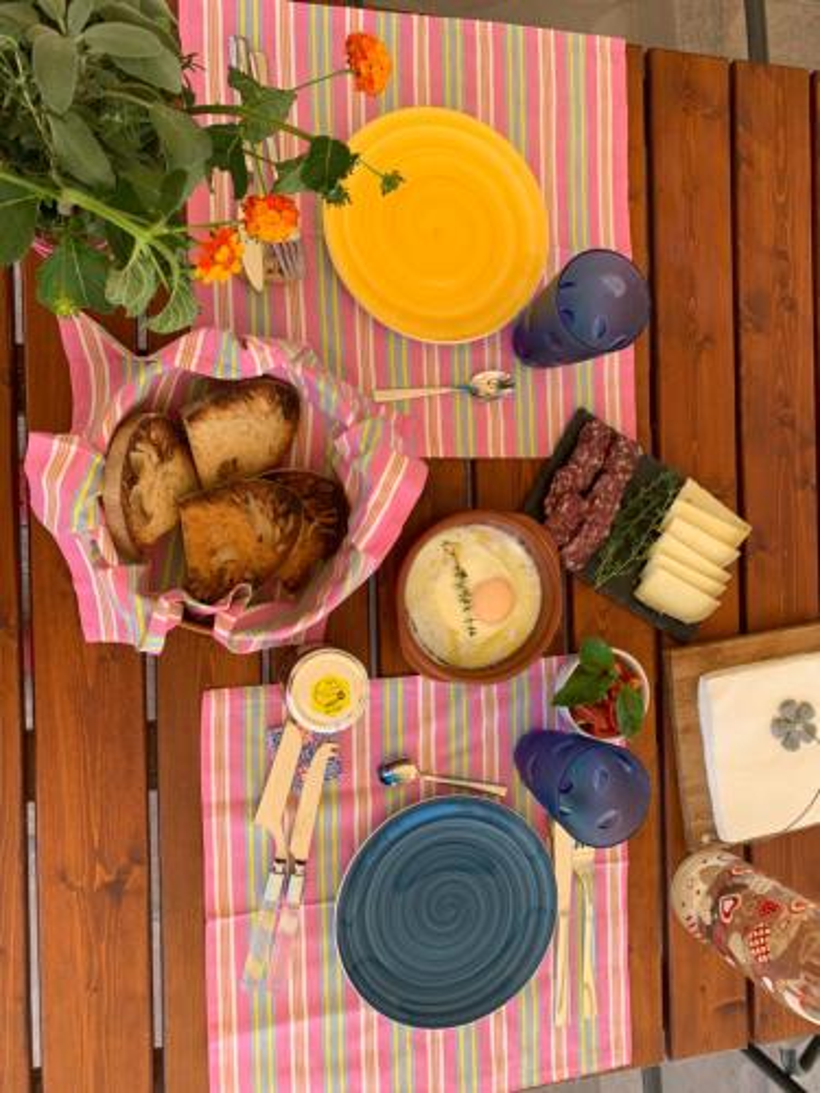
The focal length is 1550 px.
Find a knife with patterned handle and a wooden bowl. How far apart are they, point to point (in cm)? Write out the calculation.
Knife with patterned handle: pixel (280, 853), depth ≈ 156.3 cm
Wooden bowl: pixel (543, 619), depth ≈ 155.7 cm
Offset across the image ≈ 35.4 cm
Depth offset = 156.3 - 155.7 = 0.6 cm
Straight-line distance = sqrt(offset across the image^2 + depth offset^2) = sqrt(35.4^2 + 0.6^2) = 35.4 cm
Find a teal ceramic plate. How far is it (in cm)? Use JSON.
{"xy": [447, 912], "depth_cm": 158.0}
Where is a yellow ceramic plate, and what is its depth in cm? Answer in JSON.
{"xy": [440, 228], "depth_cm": 158.4}
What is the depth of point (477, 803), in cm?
158.4
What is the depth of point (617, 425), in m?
1.659
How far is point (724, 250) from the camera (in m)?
1.697
